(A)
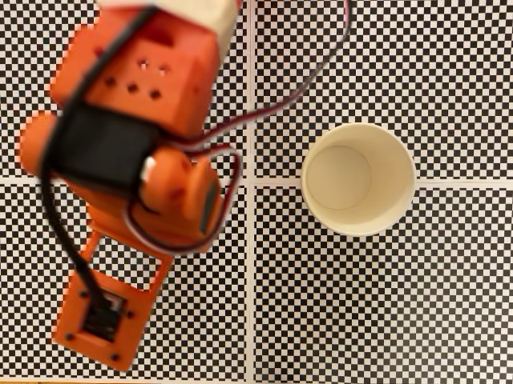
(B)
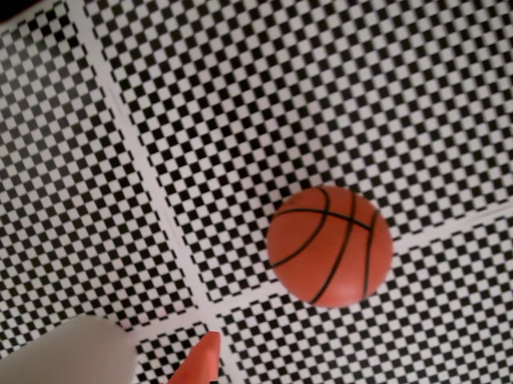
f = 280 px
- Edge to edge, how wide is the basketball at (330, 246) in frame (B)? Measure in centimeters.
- I'd put it at 5.7 cm.
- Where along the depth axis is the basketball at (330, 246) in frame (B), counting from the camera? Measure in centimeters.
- 11.9 cm.
